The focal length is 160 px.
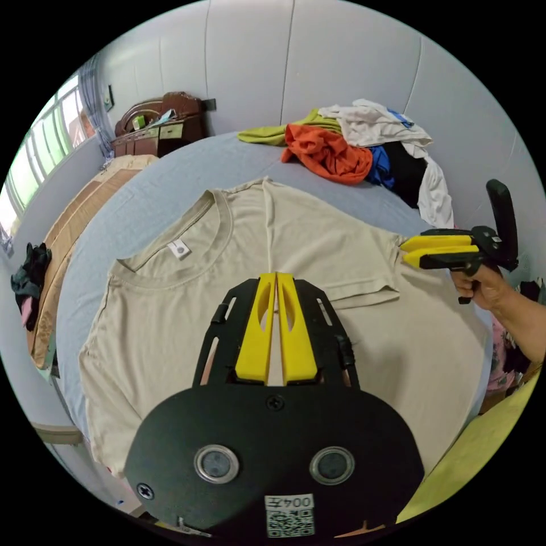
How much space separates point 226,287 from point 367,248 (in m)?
0.256

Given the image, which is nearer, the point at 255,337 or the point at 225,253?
the point at 255,337

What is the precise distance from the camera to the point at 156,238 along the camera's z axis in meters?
0.256

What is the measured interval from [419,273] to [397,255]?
0.068m

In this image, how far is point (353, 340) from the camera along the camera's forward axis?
203mm

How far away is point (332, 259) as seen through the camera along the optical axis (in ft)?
0.841

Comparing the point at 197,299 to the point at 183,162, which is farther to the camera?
the point at 183,162

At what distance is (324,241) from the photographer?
0.271 m

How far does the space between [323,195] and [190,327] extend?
15.13 inches

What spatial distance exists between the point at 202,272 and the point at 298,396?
229mm

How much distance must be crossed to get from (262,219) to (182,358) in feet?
0.855

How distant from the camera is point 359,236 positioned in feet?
0.921

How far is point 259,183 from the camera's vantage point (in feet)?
1.100

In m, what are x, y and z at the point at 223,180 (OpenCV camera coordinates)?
(-0.132, -0.252, 0.353)

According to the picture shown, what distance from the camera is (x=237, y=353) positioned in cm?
6.7

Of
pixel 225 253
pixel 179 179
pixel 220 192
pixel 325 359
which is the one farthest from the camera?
pixel 179 179

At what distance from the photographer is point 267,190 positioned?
0.315 m

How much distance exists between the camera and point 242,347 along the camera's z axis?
0.069 meters

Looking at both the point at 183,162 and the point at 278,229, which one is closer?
the point at 278,229

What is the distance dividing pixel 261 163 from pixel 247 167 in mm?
49

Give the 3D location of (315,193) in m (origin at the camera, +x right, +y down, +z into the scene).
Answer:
(0.097, -0.205, 0.347)

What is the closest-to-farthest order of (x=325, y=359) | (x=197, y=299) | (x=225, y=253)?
1. (x=325, y=359)
2. (x=197, y=299)
3. (x=225, y=253)

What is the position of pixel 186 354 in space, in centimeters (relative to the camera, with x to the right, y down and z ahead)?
(-12.0, 10.1, 18.1)
